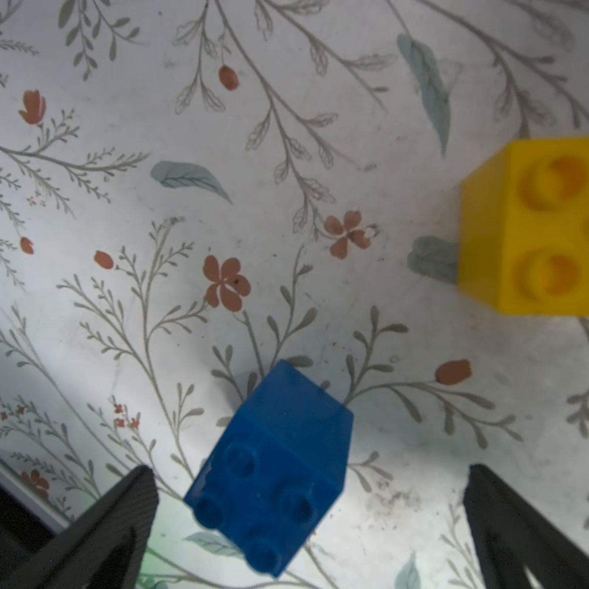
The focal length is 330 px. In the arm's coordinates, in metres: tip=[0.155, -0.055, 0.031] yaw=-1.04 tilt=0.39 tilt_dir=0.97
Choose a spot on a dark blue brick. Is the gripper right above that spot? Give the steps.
Dark blue brick: pixel (275, 459)
Where the gripper would land: (307, 481)
Gap right in the image ≈ -0.006 m
Gap up in the image ≈ 0.013 m
Image right, in the arm's axes = (cos(yaw), sin(yaw)) = (cos(-1.04), sin(-1.04)) = (0.506, -0.862)
Image up, in the arm's axes = (-sin(yaw), cos(yaw)) = (0.862, 0.506)
Move = gap right × image right + gap up × image up = -0.006 × (0.506, -0.862) + 0.013 × (0.862, 0.506) = (0.008, 0.012) m
New position = tip + move = (0.155, -0.055) + (0.008, 0.012) = (0.163, -0.043) m
Length of the move = √(0.008² + 0.012²) = 0.014 m
Lined up (within 0.02 m)? 0.014 < 0.02, so yes
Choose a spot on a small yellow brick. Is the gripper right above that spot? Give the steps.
Small yellow brick: pixel (581, 225)
Where the gripper would land: (307, 481)
Gap right in the image ≈ 0.057 m
Gap up in the image ≈ 0.066 m
Image right, in the arm's axes = (cos(yaw), sin(yaw)) = (cos(-1.04), sin(-1.04)) = (0.506, -0.862)
Image up, in the arm's axes = (-sin(yaw), cos(yaw)) = (0.862, 0.506)
Move = gap right × image right + gap up × image up = 0.057 × (0.506, -0.862) + 0.066 × (0.862, 0.506) = (0.086, -0.016) m
New position = tip + move = (0.155, -0.055) + (0.086, -0.016) = (0.241, -0.071) m
Length of the move = √(0.086² + (-0.016)²) = 0.087 m
Lined up (within 0.02 m)? 0.087 ≥ 0.02, so no
